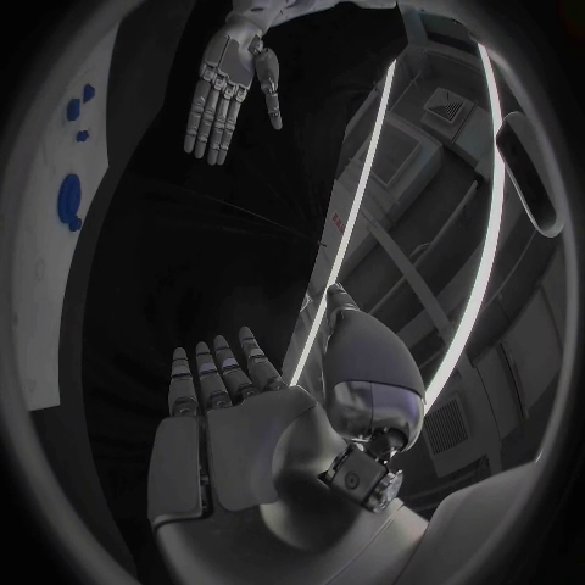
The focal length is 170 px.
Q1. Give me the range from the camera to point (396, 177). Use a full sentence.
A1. The z-distance from the camera to point (396, 177) is 5.9 ft.

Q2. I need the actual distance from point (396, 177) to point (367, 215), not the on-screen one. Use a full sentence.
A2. The 3D distance between point (396, 177) and point (367, 215) comes to 2.1 ft.

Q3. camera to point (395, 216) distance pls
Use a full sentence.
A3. From where the picture was taken, point (395, 216) is about 6.1 ft away.

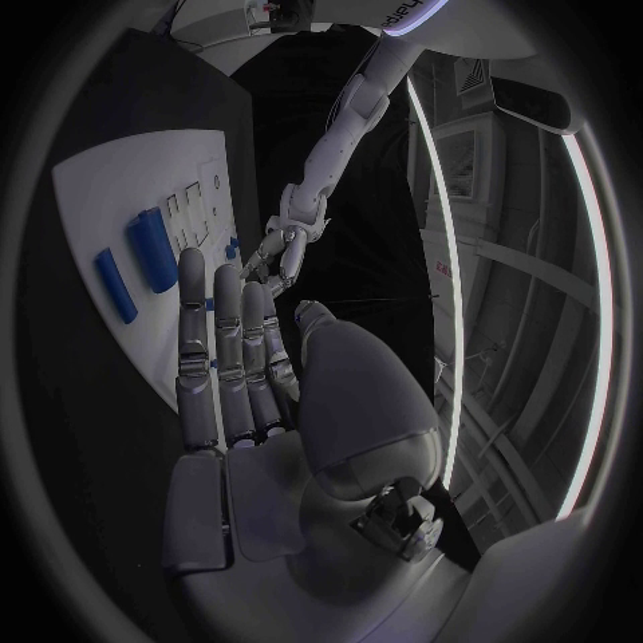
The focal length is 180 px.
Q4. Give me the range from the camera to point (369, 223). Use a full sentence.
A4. The z-distance from the camera to point (369, 223) is 2.8 ft.

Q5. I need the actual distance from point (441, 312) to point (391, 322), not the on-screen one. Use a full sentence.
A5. The 3D distance between point (441, 312) and point (391, 322) comes to 7.2 ft.

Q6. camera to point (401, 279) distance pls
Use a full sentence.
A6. From where the picture was taken, point (401, 279) is about 2.7 ft away.

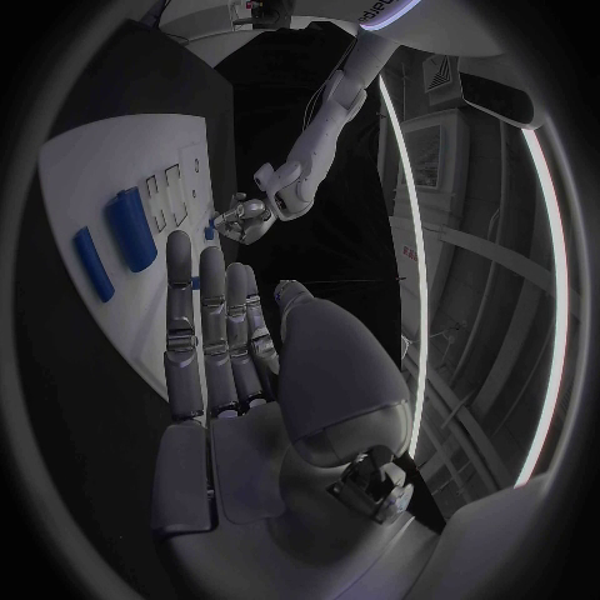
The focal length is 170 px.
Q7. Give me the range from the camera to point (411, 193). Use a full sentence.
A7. The z-distance from the camera to point (411, 193) is 4.1 ft.

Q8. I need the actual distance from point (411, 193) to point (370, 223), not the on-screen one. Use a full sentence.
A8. The 3D distance between point (411, 193) and point (370, 223) comes to 2.9 ft.

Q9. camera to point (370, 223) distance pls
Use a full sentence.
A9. From where the picture was taken, point (370, 223) is about 2.9 ft away.

